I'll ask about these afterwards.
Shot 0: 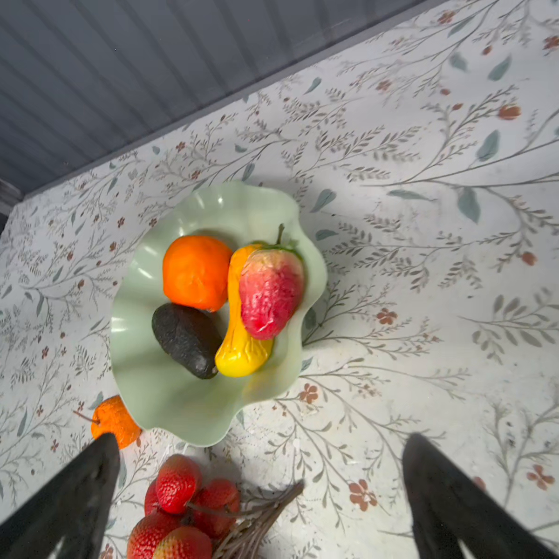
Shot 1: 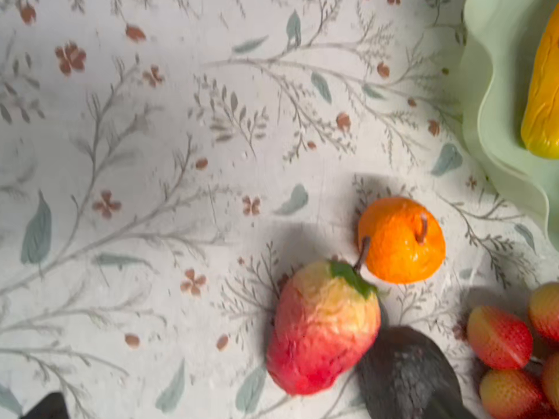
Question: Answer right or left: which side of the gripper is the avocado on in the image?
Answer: right

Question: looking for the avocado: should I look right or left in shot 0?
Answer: left

